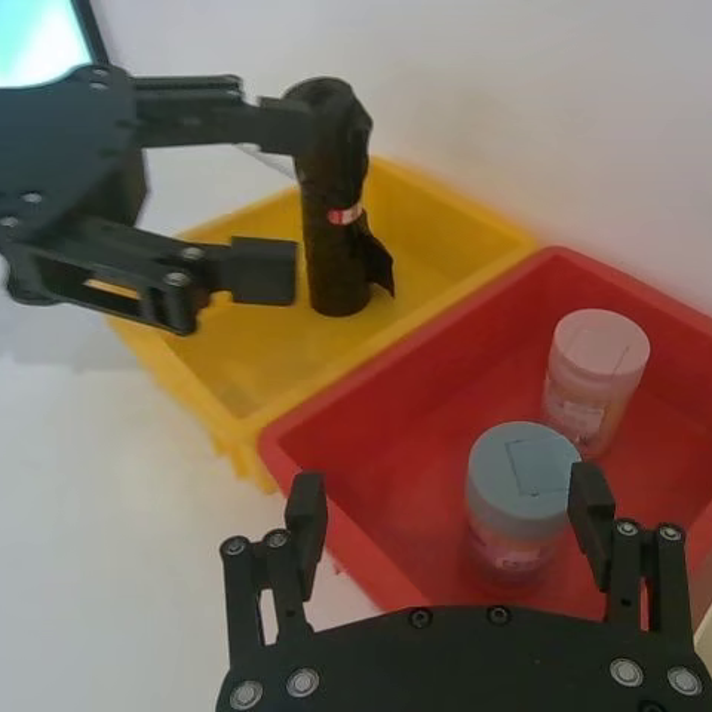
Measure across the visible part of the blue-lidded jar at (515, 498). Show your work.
Real size ≈ 6.8 cm
Edges: (501, 569), (532, 421)
Size in pixels = √((532 − 501)² + (569 − 421)²) = 151 px
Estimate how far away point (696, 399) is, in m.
0.357
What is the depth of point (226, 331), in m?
0.424
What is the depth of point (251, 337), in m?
0.420
